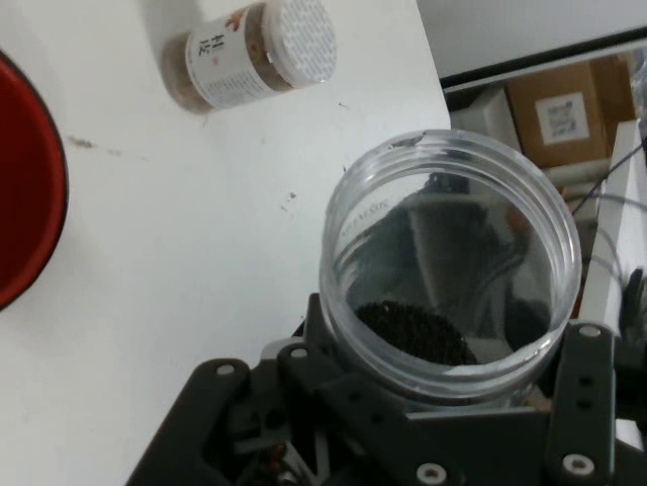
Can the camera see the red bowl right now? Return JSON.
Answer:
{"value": true}
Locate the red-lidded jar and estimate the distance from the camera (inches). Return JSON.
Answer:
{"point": null, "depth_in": null}
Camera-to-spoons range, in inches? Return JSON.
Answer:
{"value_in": null}
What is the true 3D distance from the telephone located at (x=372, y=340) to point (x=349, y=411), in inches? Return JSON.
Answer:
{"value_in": null}
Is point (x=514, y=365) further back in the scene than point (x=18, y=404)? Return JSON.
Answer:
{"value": false}
